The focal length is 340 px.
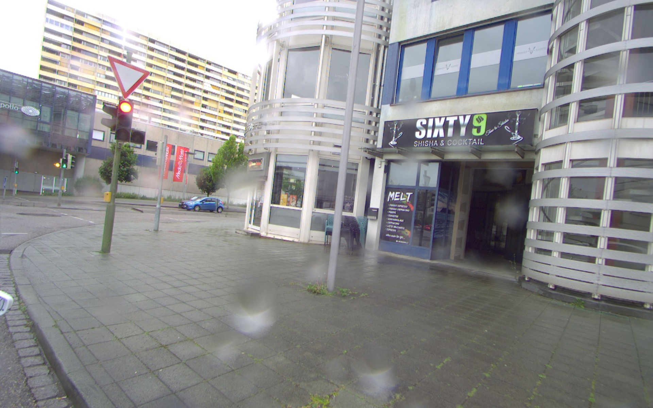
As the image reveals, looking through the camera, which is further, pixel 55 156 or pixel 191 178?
pixel 191 178

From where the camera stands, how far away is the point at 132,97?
7.15 meters

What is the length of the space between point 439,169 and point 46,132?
4573cm

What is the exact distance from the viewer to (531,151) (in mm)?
8799

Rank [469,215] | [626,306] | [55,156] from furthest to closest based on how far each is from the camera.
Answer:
[55,156], [469,215], [626,306]

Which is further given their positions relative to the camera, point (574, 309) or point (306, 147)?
point (306, 147)

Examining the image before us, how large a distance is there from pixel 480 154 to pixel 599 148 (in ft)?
10.6

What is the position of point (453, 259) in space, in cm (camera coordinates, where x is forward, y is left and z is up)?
(1178, -439, -157)

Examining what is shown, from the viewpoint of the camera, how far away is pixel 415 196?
1105 cm

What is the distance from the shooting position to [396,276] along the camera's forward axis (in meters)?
7.46

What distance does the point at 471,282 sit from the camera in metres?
7.54

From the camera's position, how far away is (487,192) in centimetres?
1814

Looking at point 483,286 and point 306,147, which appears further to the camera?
point 306,147

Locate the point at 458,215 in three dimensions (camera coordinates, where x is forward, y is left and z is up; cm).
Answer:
(1179, -458, -6)

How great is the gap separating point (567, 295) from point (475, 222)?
19.4 meters

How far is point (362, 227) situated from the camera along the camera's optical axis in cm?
1176

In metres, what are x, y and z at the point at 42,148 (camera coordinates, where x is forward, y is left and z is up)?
(39.44, 33.52, 7.35)

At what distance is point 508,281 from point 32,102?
48.9 meters

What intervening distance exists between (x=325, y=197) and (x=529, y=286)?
282 inches

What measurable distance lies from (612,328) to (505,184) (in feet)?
41.8

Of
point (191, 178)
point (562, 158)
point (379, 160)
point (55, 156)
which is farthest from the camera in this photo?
point (191, 178)

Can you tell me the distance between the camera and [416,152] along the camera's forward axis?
10.9m

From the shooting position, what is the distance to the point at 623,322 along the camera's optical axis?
5609 millimetres
